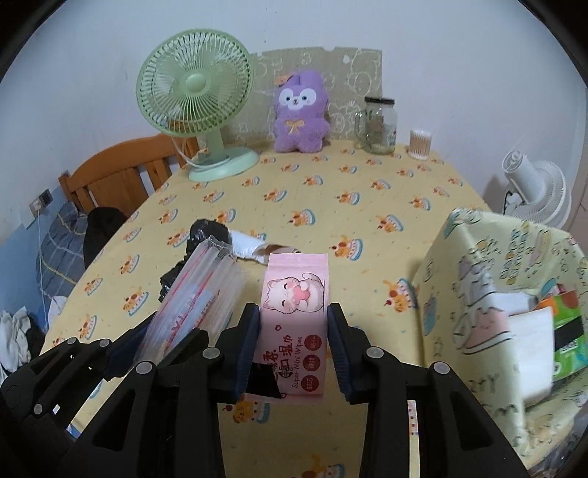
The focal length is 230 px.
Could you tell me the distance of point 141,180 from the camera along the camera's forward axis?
28.00 inches

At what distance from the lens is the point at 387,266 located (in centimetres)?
22.8

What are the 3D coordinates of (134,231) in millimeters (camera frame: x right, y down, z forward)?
(-281, -39, 332)

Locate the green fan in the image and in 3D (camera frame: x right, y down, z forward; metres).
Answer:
(194, 92), at (-0.162, -0.268, 0.281)

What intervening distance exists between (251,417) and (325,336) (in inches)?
3.67

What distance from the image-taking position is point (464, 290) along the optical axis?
3.93 inches

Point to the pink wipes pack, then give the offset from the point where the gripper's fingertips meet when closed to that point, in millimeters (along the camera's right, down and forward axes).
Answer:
(296,316), offset (1, -3, -11)

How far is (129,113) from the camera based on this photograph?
52.2cm

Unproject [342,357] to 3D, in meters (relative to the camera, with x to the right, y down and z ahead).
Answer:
(0.019, 0.040, 0.080)

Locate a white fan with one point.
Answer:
(537, 191)

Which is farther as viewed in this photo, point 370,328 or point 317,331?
point 370,328

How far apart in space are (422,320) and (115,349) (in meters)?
0.218

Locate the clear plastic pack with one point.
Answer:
(194, 297)

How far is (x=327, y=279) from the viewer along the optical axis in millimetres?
132

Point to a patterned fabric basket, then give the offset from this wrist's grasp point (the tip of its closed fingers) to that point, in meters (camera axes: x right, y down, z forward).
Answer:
(477,279), offset (0.096, -0.023, -0.041)

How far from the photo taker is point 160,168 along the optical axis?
0.660m

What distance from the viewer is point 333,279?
0.731 feet

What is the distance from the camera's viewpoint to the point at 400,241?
9.95 inches

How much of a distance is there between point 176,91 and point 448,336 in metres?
0.464

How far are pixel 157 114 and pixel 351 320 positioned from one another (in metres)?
0.432

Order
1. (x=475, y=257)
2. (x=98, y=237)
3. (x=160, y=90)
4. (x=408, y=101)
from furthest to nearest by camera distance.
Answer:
(x=98, y=237)
(x=408, y=101)
(x=160, y=90)
(x=475, y=257)

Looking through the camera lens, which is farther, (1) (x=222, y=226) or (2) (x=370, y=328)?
(1) (x=222, y=226)
